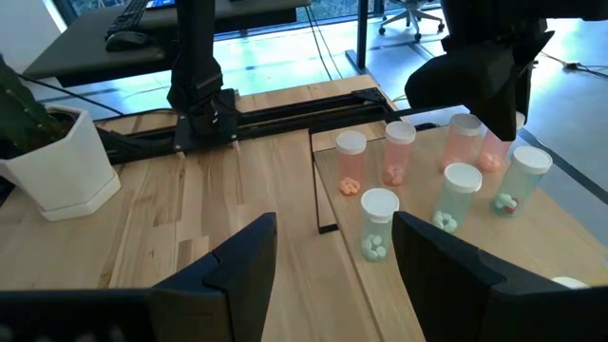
Query: 1 cm of clearance, enough for the white cap at (378, 199)? (Y/N)
Result: N.
Query: Which is the more faraway one, the white cap at (378, 199) or the plant pot at (64, 174)?
Result: The plant pot.
